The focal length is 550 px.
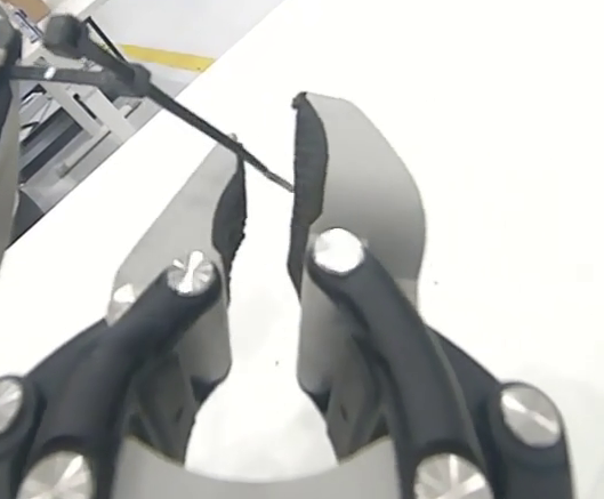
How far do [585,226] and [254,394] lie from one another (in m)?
0.18

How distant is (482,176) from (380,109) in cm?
10.3

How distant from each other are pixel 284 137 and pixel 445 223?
0.16 metres

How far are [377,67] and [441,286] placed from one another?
0.20 metres

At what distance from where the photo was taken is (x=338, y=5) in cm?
47.9

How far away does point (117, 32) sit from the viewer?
277.3 cm

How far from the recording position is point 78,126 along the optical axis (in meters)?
2.18

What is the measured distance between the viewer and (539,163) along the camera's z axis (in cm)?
27.7

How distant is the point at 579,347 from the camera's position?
224 millimetres

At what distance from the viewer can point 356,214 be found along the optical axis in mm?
98

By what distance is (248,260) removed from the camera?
339mm

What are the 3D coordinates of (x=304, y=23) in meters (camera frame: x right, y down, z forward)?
(0.007, -0.235, 0.494)

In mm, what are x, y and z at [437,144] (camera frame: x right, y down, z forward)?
(86, -69, 318)

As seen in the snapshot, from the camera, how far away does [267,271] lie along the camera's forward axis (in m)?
0.33
